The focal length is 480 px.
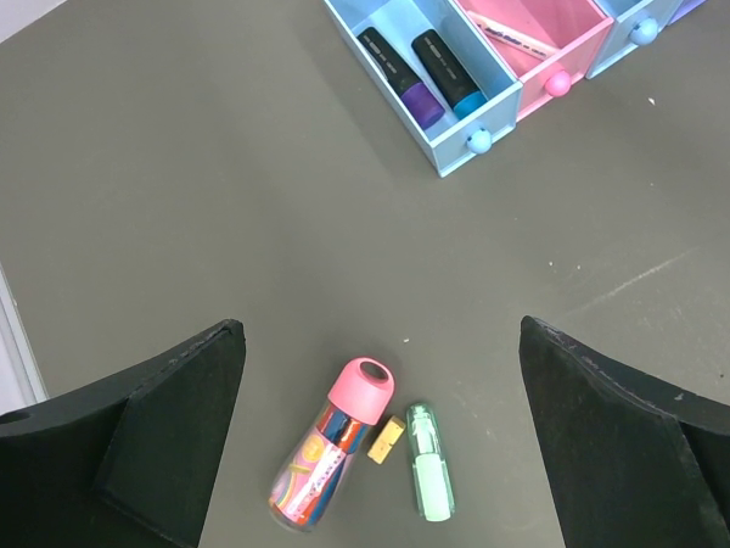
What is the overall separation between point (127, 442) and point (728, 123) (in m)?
0.452

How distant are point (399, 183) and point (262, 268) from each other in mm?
140

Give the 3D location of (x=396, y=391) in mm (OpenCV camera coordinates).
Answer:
(25, 95, 384)

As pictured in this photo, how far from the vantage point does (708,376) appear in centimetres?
34.2

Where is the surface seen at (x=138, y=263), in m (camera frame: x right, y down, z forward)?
(-0.210, -0.010, 0.443)

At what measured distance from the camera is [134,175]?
45.5cm

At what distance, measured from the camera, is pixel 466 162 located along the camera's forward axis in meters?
0.395

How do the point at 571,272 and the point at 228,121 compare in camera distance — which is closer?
the point at 571,272

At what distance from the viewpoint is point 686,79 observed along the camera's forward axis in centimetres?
37.0

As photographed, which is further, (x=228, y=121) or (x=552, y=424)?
(x=228, y=121)

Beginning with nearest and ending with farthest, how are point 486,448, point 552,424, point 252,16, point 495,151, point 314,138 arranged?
1. point 552,424
2. point 486,448
3. point 495,151
4. point 314,138
5. point 252,16

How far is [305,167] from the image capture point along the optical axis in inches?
16.64

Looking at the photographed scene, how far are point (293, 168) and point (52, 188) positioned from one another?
250 mm

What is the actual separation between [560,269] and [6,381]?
544 mm

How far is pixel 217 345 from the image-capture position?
128 mm

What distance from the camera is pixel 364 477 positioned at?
38.1 centimetres

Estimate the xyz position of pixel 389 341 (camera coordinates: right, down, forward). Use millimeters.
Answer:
(21, 55, 390)

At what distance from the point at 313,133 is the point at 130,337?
248 millimetres

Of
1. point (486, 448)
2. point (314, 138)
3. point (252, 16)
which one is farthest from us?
point (252, 16)

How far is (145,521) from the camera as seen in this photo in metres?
0.091

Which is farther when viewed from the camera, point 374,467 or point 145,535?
point 374,467

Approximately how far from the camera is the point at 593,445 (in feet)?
0.312

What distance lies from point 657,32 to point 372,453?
37.9 cm
